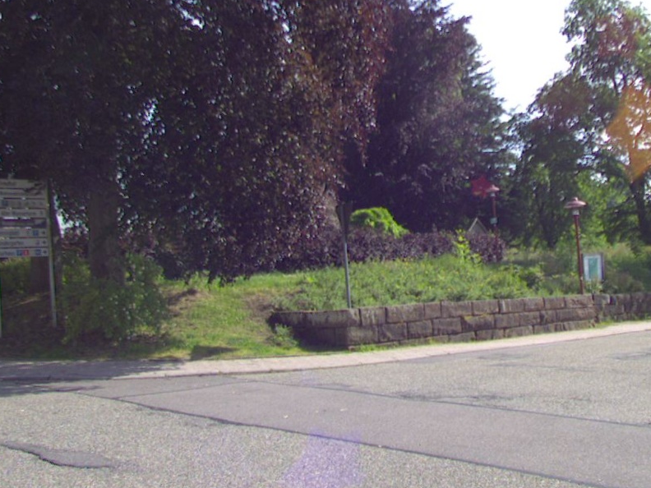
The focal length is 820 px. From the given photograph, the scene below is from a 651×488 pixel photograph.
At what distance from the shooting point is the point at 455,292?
18464mm

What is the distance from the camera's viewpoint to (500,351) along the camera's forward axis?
15.3 meters

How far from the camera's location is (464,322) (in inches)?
680

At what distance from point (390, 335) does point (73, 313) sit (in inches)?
235

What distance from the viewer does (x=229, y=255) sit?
14509 millimetres

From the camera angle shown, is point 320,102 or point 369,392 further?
point 320,102

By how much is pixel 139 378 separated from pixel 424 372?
406cm

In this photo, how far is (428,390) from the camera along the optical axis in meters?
9.74

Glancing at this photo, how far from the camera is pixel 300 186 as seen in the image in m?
13.7

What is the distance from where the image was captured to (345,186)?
15.5 meters

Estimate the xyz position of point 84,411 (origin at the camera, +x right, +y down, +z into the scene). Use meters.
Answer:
(-2.54, 1.73, 8.87)

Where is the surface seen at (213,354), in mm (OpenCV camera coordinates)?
(-1869, 1816, 13899)

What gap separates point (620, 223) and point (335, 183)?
59.0 metres

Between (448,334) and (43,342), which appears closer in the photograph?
(43,342)

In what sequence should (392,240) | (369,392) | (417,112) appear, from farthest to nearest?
(417,112) → (392,240) → (369,392)

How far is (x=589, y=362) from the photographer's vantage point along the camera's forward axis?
39.8 ft

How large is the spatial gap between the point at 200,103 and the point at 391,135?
4594cm

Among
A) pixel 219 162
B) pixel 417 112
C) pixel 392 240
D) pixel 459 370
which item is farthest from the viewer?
pixel 417 112

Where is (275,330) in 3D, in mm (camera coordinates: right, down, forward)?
(-904, 1572, 15374)

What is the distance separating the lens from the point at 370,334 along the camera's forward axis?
15250 millimetres

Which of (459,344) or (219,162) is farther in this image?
(459,344)

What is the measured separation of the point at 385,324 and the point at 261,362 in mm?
3056

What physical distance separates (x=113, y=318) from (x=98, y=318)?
0.36 meters
